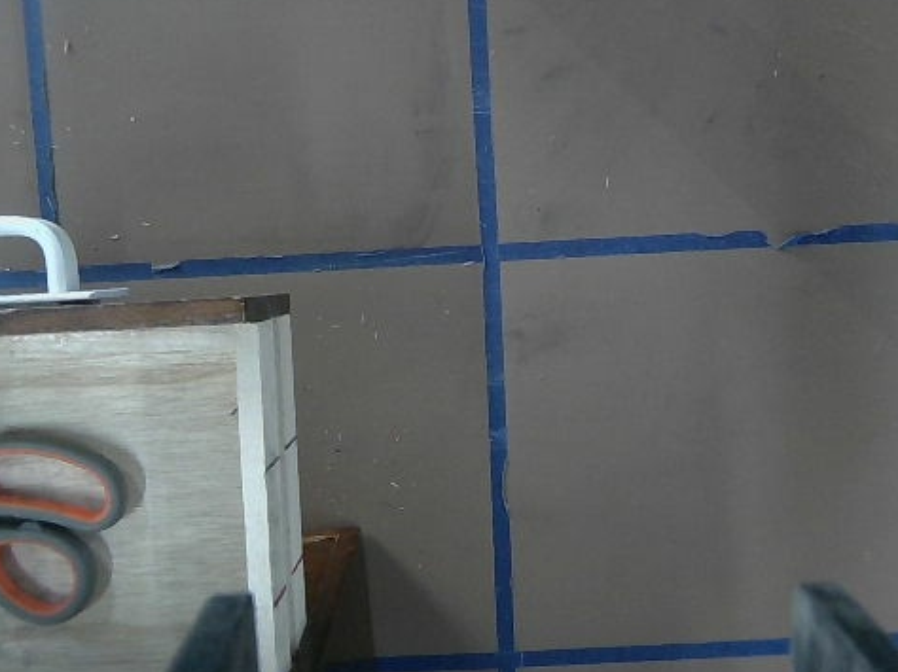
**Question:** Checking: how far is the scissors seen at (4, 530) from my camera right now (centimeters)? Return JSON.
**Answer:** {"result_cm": 36.7}

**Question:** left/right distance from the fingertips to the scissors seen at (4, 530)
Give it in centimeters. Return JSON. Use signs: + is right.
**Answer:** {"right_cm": -20.1}

